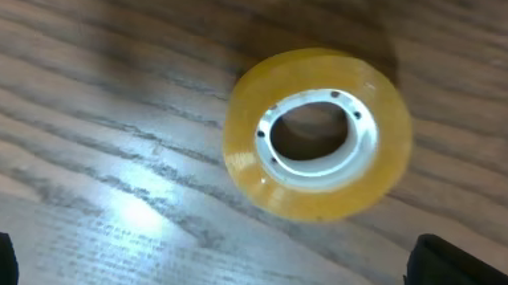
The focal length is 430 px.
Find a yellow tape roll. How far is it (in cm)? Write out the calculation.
Pixel: (324, 188)
Endpoints: (224, 135), (411, 135)
Span in the image = 411 - 224 = 187 px
Real span ≈ 5.7 cm
Distance = focal length · real span / span in the image = 430 · 5.7 / 187 = 13.1 cm
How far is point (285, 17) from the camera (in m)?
0.143
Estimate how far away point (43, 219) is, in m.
0.165
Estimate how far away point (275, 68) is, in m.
0.129
